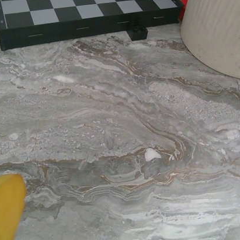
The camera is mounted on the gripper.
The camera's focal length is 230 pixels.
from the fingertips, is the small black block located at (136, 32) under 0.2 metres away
No.
